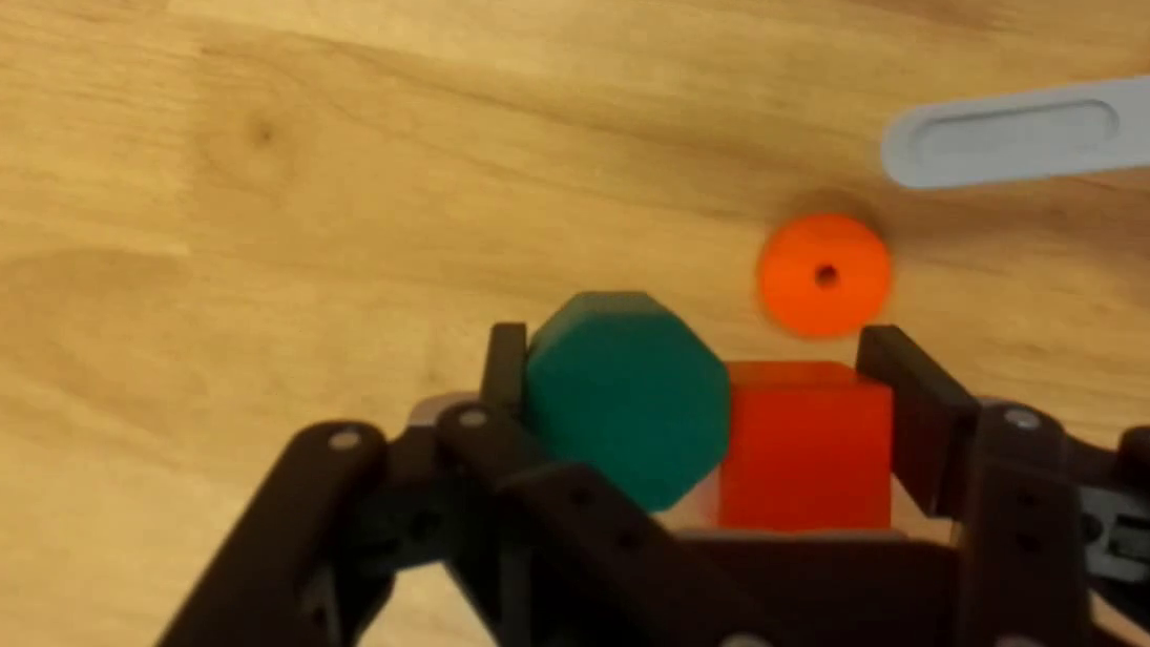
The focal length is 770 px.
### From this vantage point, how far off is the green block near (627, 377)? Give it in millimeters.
About 137 mm.

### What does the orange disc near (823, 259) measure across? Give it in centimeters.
About 3.6 cm.

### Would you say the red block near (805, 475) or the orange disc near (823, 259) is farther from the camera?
The orange disc.

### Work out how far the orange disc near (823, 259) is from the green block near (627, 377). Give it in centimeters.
About 10.7 cm.

